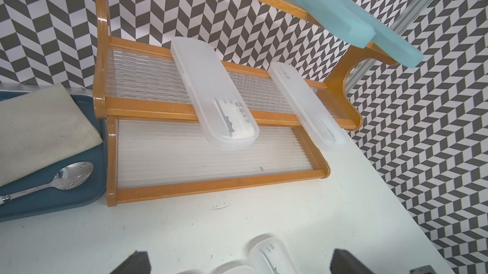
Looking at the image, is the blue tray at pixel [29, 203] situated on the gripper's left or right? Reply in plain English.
Aligning the TCP with the blue tray at pixel [29, 203] requires a shift to the left.
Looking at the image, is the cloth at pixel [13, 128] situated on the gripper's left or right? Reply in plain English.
Aligning the TCP with the cloth at pixel [13, 128] requires a shift to the left.
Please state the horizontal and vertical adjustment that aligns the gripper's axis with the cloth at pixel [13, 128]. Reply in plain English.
The sideways and vertical offset from the gripper's axis to the cloth at pixel [13, 128] is 334mm to the left and 25mm down.
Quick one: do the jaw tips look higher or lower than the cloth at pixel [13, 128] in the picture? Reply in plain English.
In the picture, the jaw tips appear lower than the cloth at pixel [13, 128].
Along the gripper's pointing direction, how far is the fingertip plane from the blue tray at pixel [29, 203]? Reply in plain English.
The remaining forward travel before the fingers are even with the blue tray at pixel [29, 203] is 140mm.
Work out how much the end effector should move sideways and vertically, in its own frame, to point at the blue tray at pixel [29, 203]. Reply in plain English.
In the end effector's frame, pointing the fingers straight at the blue tray at pixel [29, 203] calls for a shift of 276mm to the left and 98mm down.
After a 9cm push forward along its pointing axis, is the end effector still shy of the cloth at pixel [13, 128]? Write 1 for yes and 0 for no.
1
